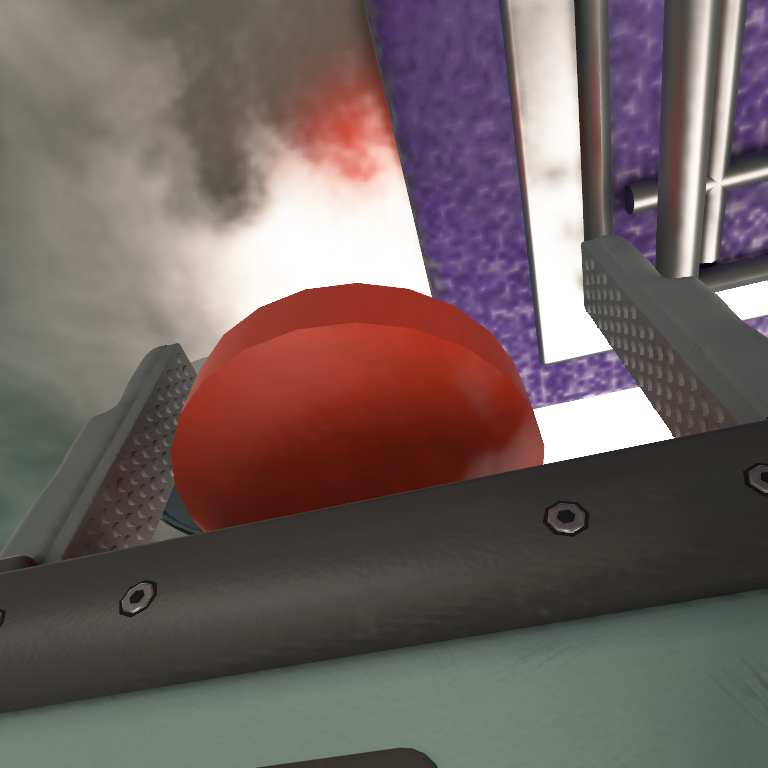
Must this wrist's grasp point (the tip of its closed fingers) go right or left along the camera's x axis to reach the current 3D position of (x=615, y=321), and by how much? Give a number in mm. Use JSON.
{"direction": "right", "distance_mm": 54}

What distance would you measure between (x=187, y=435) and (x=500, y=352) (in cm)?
5.7

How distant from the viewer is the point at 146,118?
17.9cm

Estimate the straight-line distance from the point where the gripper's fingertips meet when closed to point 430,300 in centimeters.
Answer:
5.7

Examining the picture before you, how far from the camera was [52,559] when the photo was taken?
94 mm

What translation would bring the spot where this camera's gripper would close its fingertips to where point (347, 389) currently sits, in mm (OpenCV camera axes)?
(-4, 17, -66)

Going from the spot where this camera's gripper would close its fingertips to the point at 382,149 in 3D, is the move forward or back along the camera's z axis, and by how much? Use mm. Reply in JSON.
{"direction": "forward", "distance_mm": 35}

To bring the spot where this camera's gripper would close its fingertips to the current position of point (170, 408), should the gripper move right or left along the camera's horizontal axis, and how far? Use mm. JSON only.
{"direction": "left", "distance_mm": 53}

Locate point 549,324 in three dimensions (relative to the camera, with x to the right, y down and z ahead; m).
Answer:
(0.063, -0.023, 0.208)

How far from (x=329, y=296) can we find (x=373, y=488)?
1.35 inches

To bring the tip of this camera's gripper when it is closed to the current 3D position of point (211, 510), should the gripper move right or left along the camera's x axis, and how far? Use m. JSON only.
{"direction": "left", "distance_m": 0.031}

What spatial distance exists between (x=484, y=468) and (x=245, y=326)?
48mm

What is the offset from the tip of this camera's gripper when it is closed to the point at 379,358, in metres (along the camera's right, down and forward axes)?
(0.001, 0.012, -0.067)

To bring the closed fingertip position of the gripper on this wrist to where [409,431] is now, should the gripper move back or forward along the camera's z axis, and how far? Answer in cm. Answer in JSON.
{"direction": "back", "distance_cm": 6.3}

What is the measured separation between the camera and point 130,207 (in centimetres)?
19.6

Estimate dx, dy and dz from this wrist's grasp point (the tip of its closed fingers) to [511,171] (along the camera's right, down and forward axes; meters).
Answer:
(0.042, -0.052, 0.024)

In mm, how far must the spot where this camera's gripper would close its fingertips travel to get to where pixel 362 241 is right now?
66

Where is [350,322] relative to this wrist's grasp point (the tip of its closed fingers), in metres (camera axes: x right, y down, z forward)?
(-0.004, 0.007, -0.068)

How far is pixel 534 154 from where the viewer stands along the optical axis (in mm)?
171

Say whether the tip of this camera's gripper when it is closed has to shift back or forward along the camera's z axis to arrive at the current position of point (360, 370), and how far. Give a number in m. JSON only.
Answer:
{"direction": "back", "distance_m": 0.067}
